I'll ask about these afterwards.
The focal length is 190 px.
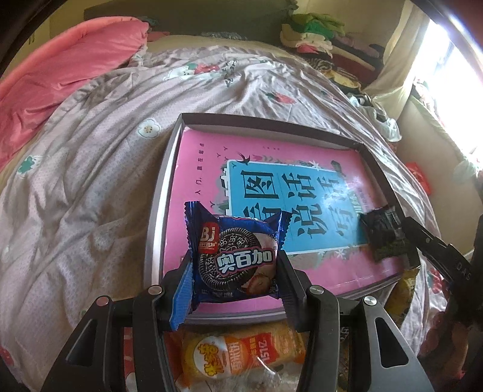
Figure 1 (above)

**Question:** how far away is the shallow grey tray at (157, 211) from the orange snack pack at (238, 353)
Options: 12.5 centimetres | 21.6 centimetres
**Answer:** 12.5 centimetres

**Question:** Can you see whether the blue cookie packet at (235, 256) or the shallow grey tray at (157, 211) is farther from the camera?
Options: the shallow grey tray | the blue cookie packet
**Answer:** the shallow grey tray

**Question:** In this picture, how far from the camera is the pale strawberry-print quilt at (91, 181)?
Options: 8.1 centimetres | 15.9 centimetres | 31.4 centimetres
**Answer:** 15.9 centimetres

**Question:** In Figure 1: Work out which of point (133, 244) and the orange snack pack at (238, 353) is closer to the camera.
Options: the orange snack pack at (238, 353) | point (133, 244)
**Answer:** the orange snack pack at (238, 353)

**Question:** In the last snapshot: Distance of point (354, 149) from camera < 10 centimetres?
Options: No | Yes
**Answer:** No

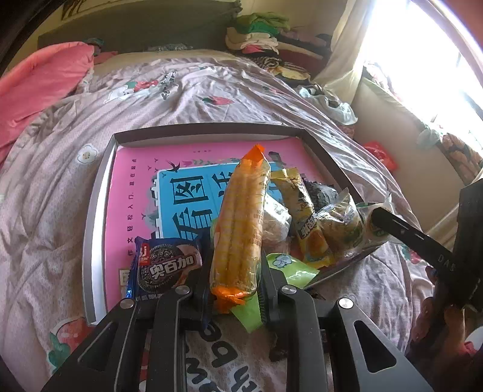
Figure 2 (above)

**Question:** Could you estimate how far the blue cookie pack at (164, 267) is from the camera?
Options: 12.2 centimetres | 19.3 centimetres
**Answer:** 12.2 centimetres

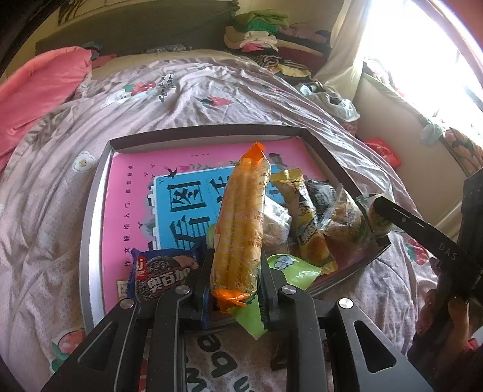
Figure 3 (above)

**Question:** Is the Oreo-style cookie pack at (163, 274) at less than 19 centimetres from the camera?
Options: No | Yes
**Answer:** Yes

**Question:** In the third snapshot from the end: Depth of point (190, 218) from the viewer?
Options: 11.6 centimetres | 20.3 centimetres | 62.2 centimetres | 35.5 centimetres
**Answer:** 11.6 centimetres

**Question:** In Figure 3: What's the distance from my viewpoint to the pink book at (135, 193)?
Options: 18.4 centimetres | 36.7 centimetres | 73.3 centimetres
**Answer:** 18.4 centimetres

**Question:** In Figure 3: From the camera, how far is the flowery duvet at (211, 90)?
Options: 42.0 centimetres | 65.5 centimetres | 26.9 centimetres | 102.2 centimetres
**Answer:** 42.0 centimetres

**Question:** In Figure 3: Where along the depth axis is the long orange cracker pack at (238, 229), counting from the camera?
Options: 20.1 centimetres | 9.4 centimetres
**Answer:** 9.4 centimetres

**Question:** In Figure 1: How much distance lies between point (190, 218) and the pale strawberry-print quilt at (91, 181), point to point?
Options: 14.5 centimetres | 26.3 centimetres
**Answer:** 14.5 centimetres

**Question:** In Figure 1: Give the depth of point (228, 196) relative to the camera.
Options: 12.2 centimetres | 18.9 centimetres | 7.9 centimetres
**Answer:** 18.9 centimetres

